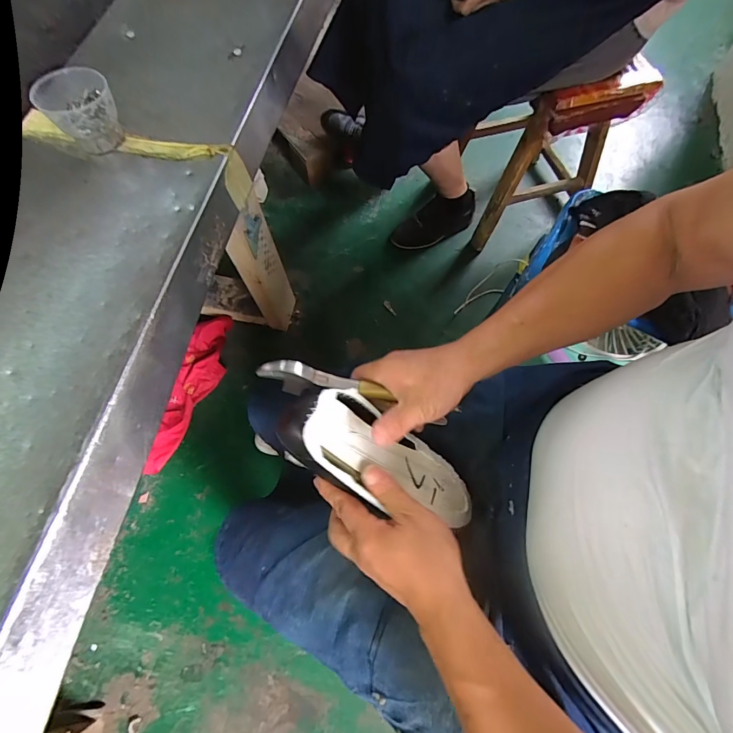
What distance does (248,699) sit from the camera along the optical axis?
0.824 m

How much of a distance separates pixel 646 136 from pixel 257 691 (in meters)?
2.036

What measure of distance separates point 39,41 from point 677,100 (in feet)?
6.339

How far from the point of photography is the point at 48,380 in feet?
1.098

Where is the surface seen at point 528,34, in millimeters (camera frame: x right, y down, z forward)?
(302, -616, 718)

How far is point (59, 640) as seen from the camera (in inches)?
11.38

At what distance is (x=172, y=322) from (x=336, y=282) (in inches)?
31.92

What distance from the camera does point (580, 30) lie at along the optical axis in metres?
0.688

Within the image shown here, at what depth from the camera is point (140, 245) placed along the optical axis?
0.374 meters

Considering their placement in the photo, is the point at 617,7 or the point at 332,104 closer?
the point at 617,7

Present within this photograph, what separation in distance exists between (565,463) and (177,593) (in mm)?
920

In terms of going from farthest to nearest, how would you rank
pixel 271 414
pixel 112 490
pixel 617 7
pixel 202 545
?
pixel 202 545
pixel 617 7
pixel 271 414
pixel 112 490

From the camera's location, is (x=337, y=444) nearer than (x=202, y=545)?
Yes

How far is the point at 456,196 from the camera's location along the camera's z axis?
108.3cm

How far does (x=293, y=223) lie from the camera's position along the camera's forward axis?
3.958ft

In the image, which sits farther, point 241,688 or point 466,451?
point 241,688

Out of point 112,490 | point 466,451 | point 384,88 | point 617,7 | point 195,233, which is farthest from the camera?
point 384,88

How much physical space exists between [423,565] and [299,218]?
1127 millimetres

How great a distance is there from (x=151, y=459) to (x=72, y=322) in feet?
2.408

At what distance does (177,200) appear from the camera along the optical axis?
38.9cm

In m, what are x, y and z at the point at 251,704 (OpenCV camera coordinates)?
(-0.231, 0.682, 0.821)

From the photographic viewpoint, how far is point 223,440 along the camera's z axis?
1.065 m

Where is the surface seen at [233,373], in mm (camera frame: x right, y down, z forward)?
(-335, 17, 1032)
